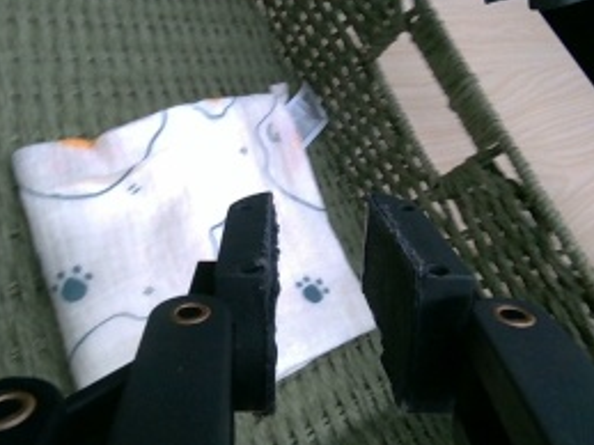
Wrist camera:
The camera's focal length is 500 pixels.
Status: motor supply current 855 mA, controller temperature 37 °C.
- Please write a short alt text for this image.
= Dark gripper jaws above a folded paw-print cloth in a green woven container.
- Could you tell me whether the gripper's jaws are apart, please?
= Yes, there is a gap between the two jaws.
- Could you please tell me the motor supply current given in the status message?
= The motor supply current is 855 mA.
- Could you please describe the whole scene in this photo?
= A white cloth printed with blue-grey paw prints and wavy lines lies folded on a green woven surface. The two dark jaws of a gripper reach in from the bottom of the view. Beyond the woven edge at the upper right, there is a pale surface with a wood-like look.
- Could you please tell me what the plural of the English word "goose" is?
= The plural of "goose" is "geese".
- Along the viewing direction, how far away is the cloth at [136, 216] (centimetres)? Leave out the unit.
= 23.7
